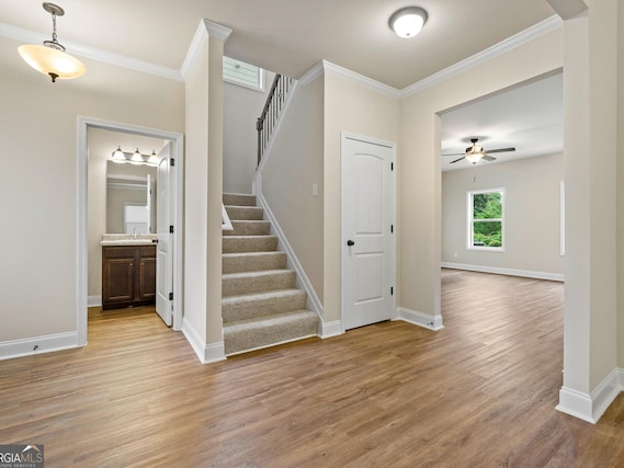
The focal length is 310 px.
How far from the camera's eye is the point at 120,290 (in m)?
4.26

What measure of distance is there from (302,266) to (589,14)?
310 cm

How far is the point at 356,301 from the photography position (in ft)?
11.3

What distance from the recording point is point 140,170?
16.4 feet

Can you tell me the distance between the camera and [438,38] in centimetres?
271

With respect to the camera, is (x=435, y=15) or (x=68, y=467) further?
(x=435, y=15)

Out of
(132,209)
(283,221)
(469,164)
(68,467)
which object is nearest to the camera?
(68,467)

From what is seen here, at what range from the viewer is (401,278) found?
3790 mm

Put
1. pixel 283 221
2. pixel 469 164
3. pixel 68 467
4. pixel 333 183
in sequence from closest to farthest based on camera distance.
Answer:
pixel 68 467
pixel 333 183
pixel 283 221
pixel 469 164

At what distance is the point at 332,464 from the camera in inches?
57.8

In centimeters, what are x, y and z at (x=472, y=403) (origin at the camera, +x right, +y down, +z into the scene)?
(105, 111, 195)

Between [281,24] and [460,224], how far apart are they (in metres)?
7.62

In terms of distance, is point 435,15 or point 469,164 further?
point 469,164

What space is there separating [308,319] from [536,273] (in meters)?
6.39

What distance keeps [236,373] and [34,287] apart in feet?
6.61

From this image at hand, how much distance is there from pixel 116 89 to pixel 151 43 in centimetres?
62

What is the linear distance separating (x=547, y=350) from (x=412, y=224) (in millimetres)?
1799

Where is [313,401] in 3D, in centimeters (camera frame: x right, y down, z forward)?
(1, 110, 201)

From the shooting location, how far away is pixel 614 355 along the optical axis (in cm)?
209

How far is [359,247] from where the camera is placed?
3.46m

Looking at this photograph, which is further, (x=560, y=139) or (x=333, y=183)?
(x=560, y=139)

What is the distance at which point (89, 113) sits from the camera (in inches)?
119

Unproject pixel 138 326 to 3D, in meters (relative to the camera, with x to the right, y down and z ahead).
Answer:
(-1.98, 1.06, 3.59)
